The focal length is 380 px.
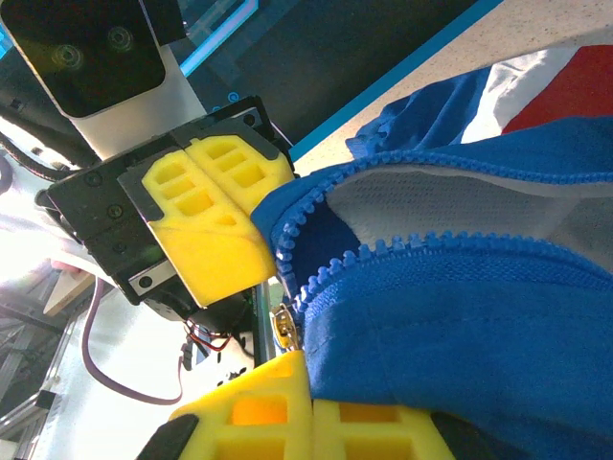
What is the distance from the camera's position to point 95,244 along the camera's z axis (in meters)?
0.152

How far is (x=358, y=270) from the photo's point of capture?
0.077 metres

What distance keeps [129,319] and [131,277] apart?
0.588 meters

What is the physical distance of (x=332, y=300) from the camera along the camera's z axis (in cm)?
7.7

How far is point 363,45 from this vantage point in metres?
0.595

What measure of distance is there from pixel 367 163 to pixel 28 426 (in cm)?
88.0

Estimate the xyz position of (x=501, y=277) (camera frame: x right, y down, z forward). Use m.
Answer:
(0.039, 0.009, 0.074)

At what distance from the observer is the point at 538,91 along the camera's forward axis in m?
0.335

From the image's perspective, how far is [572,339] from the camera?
6.9 cm

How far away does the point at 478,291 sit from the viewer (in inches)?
2.89

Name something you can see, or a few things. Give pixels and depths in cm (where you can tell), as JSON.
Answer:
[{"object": "jacket", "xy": [478, 325], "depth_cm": 7.0}, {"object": "metal slider", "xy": [283, 323]}]

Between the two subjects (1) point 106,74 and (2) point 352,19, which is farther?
(2) point 352,19

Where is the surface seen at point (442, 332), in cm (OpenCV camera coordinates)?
(2.5, 1.8, 7.0)

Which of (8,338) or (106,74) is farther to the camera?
(8,338)

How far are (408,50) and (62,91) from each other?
59.2cm

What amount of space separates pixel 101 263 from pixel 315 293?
0.117 metres

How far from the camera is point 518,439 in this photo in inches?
2.61

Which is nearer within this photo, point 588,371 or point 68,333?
point 588,371
